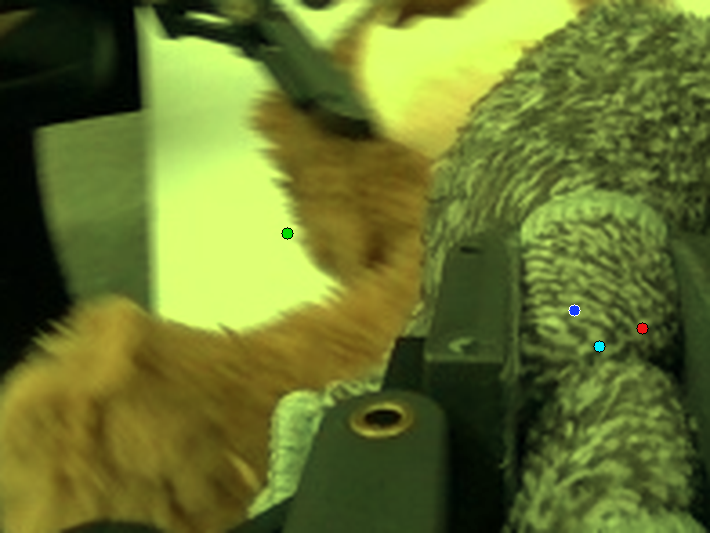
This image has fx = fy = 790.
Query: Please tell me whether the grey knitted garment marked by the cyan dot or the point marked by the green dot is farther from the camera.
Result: The point marked by the green dot.
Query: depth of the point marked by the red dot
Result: Approx. 8.5 centimetres.
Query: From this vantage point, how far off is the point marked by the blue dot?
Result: Approx. 8.7 centimetres.
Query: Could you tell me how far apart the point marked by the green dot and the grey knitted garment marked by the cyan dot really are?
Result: Approx. 25.7 centimetres.
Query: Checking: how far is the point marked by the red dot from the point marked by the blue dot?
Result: Approx. 0.8 centimetres.
